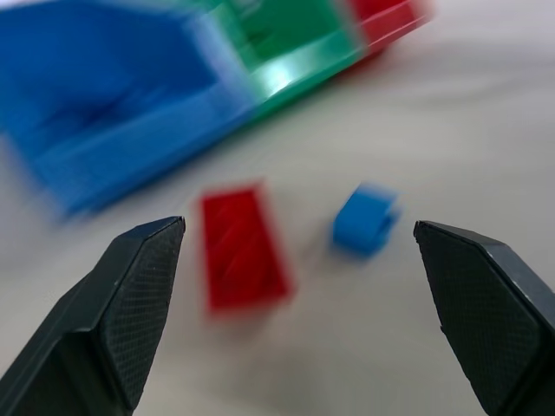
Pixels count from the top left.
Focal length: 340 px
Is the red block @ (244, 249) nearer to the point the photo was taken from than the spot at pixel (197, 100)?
yes
